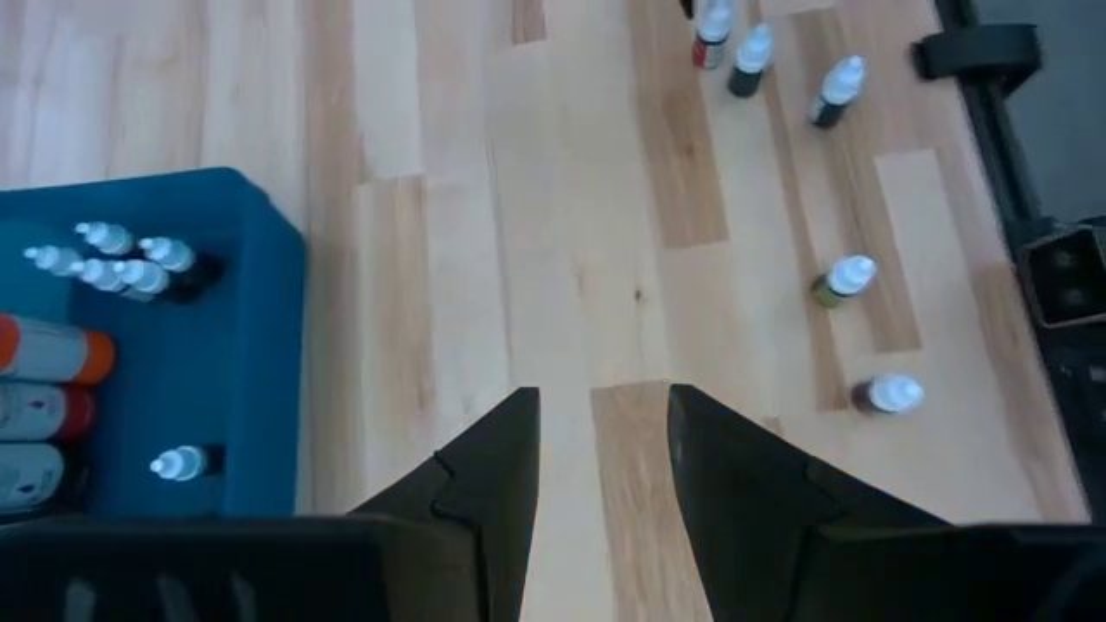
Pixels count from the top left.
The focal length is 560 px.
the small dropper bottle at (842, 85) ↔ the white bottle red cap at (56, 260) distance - 454 mm.
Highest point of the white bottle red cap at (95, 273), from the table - 45 mm.
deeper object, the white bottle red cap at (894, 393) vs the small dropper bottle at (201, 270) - The small dropper bottle.
